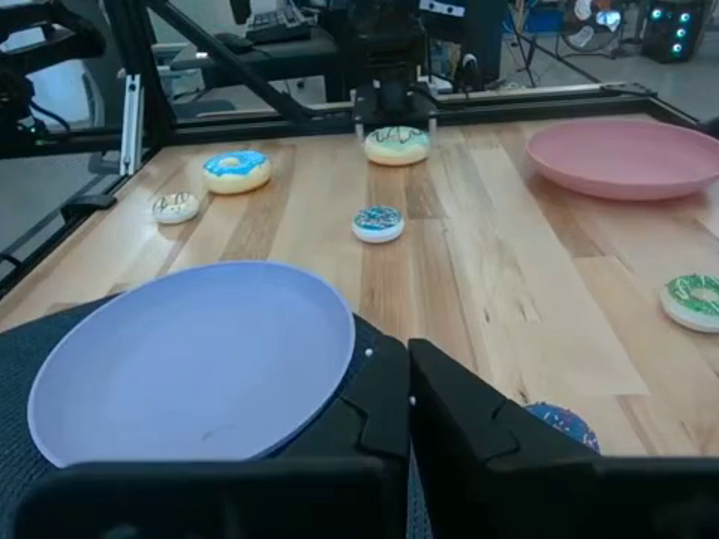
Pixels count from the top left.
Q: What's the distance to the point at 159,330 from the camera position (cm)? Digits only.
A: 35.1
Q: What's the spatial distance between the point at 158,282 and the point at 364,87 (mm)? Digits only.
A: 515
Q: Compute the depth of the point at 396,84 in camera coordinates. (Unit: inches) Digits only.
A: 27.1
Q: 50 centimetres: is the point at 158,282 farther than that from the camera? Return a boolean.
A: False
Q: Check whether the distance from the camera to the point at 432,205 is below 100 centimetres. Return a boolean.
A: True
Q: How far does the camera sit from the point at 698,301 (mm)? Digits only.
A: 321
